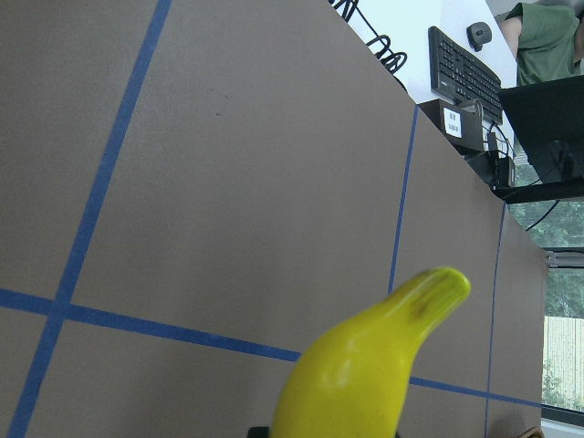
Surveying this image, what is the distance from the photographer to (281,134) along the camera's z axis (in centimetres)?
42.6

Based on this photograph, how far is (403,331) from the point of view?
0.138 meters

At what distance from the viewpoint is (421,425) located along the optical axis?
23.82 inches

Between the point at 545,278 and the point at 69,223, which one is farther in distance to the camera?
the point at 545,278

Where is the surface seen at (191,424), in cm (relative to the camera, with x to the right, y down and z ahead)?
(-8.0, 16.1, 33.5)

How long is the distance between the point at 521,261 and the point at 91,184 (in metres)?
0.989

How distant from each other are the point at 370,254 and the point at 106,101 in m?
0.351

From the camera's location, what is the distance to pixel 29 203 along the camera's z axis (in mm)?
261

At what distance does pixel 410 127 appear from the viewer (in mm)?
626

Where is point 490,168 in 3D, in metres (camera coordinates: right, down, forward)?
(0.503, -0.133, 1.074)

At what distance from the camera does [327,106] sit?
0.484 m

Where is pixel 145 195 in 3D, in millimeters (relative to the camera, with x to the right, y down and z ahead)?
(-109, -19, 316)

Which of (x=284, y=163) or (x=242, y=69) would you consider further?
(x=284, y=163)

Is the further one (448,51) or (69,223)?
(448,51)

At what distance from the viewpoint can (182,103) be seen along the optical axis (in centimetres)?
34.4

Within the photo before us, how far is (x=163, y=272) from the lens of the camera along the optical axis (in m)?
0.324

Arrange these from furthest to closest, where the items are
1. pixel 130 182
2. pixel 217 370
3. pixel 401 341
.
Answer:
pixel 217 370 → pixel 130 182 → pixel 401 341

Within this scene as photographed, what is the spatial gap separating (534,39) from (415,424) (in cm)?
179.6

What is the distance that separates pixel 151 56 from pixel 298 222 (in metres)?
0.206

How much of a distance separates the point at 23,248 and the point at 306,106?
0.303m

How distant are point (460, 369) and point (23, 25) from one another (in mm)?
741

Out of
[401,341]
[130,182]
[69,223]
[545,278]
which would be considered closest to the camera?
[401,341]

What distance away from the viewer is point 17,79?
0.259 m
